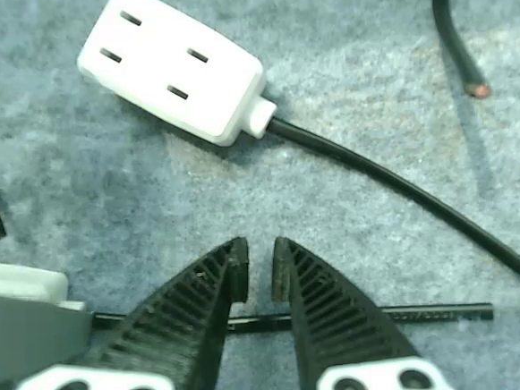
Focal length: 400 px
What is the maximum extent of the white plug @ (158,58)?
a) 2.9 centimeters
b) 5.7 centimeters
b)
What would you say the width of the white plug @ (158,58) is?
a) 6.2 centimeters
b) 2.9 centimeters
b)
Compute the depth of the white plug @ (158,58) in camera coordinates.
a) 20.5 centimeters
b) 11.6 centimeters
b)
